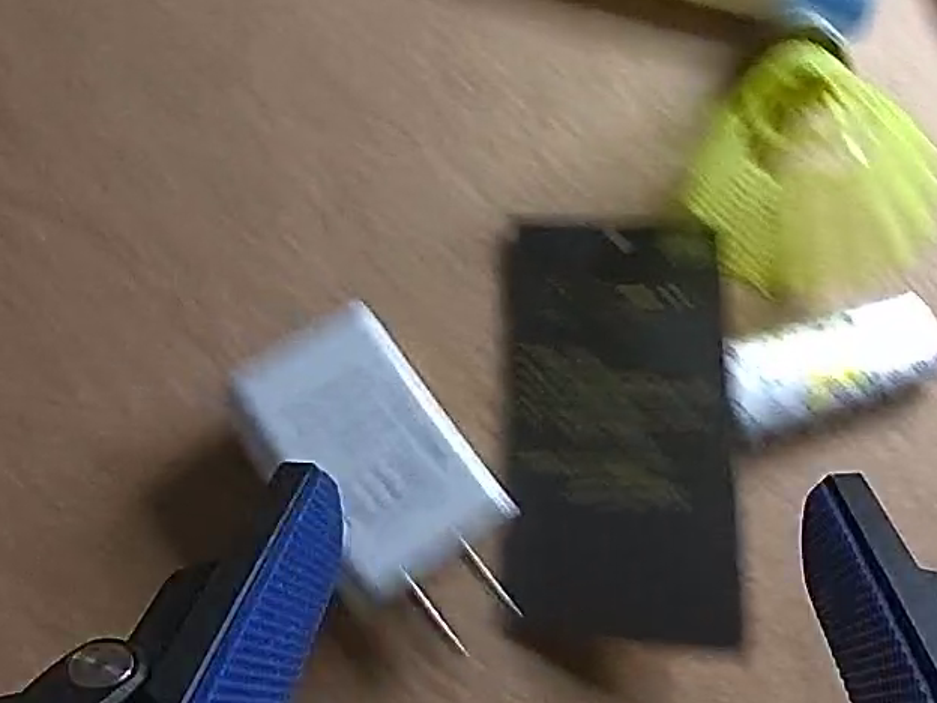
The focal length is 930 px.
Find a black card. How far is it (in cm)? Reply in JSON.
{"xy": [622, 449], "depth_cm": 18.9}
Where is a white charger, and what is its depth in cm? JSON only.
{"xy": [329, 395], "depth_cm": 15.8}
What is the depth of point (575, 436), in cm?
18.8
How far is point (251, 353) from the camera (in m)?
0.176
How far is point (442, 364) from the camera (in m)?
0.188
